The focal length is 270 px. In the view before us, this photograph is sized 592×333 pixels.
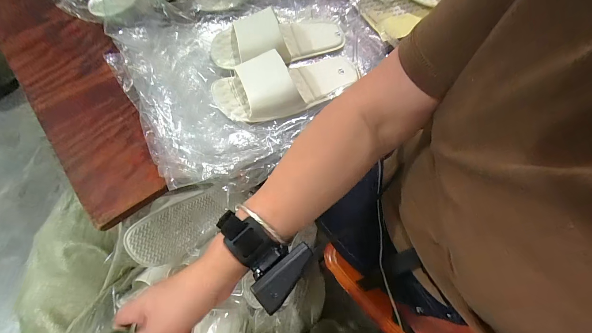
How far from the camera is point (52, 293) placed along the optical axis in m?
0.520

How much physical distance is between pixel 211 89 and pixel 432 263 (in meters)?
0.356

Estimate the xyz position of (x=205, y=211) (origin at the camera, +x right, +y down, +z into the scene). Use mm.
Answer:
(-199, 99, 587)

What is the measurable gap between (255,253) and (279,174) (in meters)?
0.079

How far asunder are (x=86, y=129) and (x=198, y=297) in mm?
304

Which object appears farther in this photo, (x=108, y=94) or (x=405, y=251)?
(x=108, y=94)

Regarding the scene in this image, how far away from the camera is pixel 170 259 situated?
0.531 meters

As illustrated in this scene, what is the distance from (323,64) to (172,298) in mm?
389

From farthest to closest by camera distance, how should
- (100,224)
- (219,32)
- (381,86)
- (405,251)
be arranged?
(219,32), (405,251), (100,224), (381,86)

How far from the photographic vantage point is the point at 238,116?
373 mm

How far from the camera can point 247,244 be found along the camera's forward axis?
0.253m

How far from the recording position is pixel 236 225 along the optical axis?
25.8cm

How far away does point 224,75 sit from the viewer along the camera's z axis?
419 millimetres

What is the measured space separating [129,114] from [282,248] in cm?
30.2

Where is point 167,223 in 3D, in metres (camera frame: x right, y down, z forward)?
(-0.258, 0.114, 0.534)

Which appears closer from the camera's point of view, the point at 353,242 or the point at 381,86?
the point at 381,86

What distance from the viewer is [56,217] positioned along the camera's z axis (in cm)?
57.5

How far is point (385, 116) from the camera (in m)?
0.260

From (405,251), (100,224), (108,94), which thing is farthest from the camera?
(108,94)

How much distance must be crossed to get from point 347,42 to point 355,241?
37.4 centimetres

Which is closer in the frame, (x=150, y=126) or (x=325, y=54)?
(x=150, y=126)

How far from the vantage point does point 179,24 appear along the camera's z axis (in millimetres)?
428

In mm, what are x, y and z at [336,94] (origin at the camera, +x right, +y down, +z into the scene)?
(61, -108, 400)
